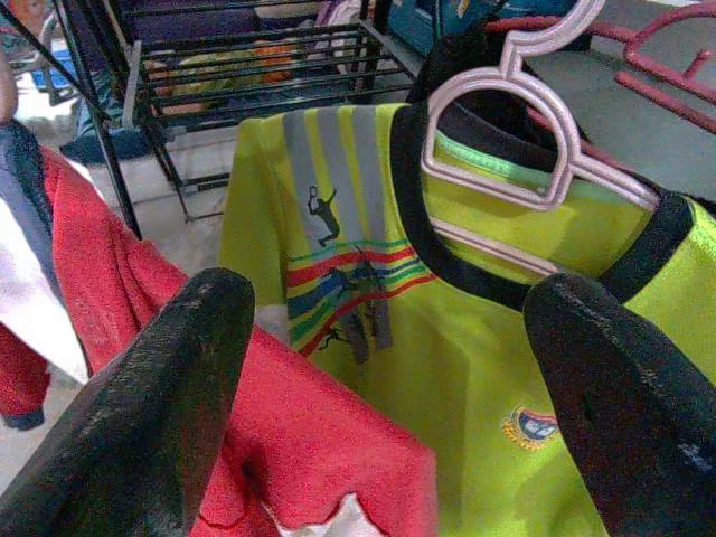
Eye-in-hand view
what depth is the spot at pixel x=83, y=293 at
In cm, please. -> 17.1
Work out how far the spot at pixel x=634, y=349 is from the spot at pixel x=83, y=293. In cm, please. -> 17.9
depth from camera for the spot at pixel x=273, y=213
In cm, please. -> 34.9
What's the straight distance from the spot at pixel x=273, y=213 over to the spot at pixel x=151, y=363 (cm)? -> 29.2
